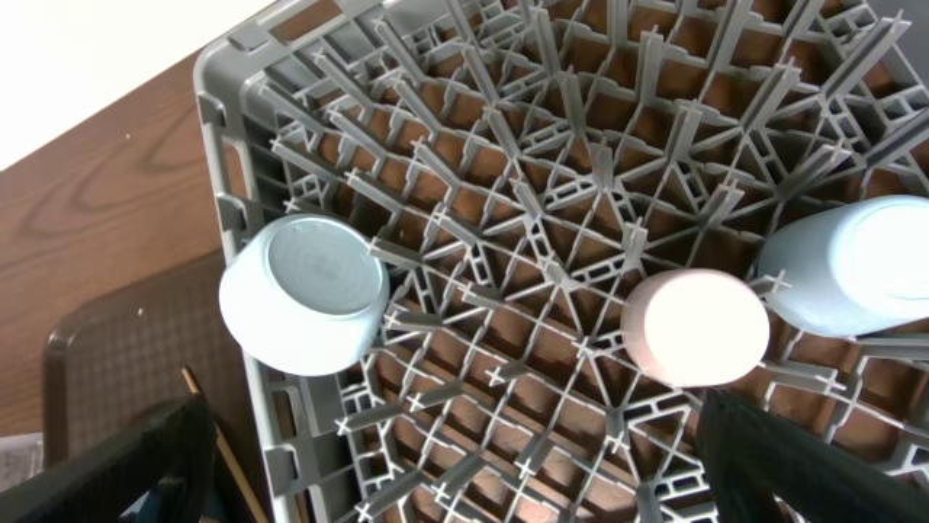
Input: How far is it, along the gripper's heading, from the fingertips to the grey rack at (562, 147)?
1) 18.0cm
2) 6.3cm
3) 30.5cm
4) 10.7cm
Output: 3) 30.5cm
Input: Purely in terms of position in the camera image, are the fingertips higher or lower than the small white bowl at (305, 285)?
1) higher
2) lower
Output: 2) lower
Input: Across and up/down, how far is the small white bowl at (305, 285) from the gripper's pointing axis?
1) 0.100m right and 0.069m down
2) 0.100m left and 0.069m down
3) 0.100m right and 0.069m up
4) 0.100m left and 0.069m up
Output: 2) 0.100m left and 0.069m down
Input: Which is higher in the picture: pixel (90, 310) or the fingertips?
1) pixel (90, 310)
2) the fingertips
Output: 1) pixel (90, 310)
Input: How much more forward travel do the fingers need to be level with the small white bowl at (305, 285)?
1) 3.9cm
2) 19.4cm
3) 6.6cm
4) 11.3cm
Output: 2) 19.4cm
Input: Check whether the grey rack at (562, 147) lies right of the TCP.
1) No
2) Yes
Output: 2) Yes
